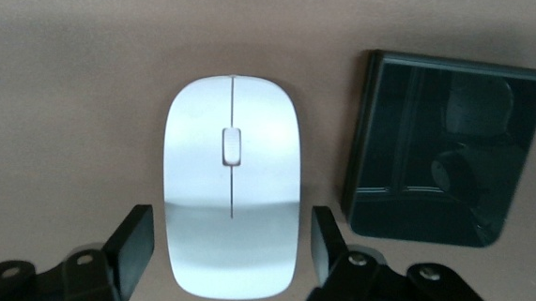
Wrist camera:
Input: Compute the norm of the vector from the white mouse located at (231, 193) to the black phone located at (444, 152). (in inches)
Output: approx. 3.6 in
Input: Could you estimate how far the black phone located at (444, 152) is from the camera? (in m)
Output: approx. 0.153 m
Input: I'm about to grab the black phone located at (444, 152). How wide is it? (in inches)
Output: approx. 2.9 in
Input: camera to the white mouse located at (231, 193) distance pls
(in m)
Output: approx. 0.145 m
